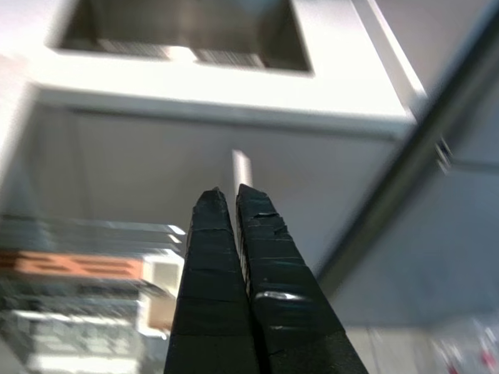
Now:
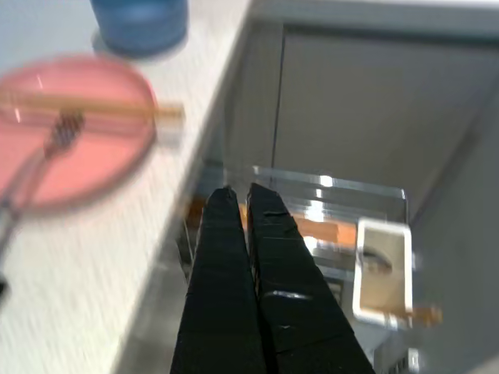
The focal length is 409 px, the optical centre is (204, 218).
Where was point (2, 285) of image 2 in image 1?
out of view
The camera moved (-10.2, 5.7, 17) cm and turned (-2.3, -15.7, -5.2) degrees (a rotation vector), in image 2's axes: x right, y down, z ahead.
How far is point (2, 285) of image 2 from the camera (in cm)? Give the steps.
Same point in image 1: out of view, so can't triangulate
Depth ≈ 31.2 cm
